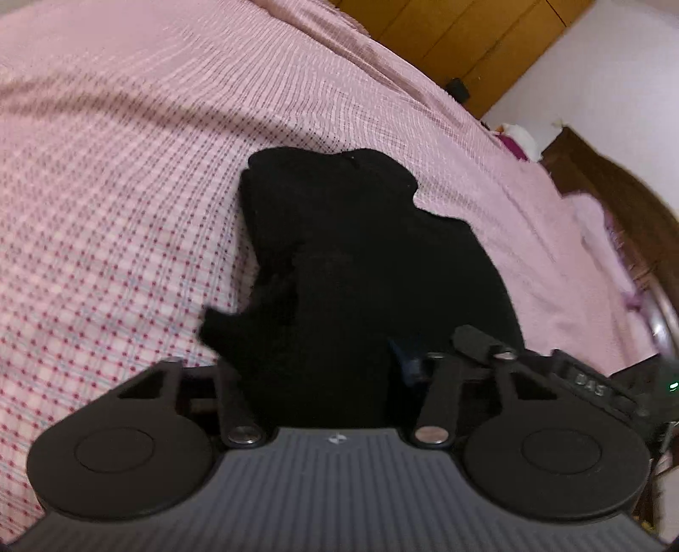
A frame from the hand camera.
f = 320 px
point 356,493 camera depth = 46 mm
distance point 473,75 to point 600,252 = 2049 mm
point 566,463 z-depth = 43 mm
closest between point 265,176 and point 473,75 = point 265,176
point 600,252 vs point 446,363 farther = point 600,252
